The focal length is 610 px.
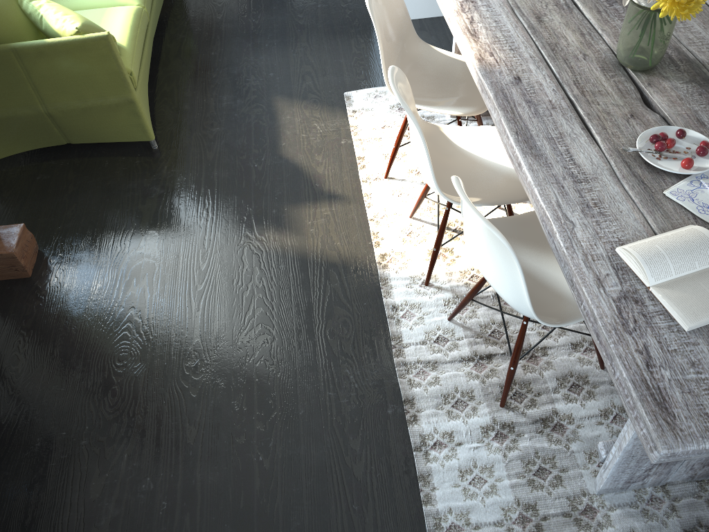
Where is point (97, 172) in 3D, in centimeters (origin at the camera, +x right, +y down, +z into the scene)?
(-126, -46, 301)

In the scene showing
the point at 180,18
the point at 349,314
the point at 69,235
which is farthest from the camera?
the point at 180,18

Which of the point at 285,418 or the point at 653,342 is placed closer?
the point at 653,342

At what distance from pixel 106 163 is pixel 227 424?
5.39ft

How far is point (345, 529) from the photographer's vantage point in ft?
5.93

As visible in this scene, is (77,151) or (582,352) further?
(77,151)

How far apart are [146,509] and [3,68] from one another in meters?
2.04

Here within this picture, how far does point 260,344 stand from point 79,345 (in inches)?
27.1

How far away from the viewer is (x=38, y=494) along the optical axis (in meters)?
1.93

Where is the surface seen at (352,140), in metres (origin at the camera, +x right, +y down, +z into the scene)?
(-0.01, -0.62, 3.06)

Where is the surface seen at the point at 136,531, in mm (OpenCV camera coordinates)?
(-653, 794, 1836)

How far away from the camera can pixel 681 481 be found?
1.84 m

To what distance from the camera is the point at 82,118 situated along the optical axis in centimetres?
295

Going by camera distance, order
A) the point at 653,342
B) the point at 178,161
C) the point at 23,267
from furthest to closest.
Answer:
the point at 178,161, the point at 23,267, the point at 653,342

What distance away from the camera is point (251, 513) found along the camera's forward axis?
1852mm

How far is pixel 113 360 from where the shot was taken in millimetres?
2253

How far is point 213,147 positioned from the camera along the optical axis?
10.1 feet

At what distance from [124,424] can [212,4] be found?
10.2 ft

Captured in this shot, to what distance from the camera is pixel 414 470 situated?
1913 mm

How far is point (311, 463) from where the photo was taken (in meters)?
1.95

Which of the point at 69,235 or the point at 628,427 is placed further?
the point at 69,235

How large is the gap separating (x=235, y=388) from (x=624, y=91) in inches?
62.5

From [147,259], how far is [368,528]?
145cm
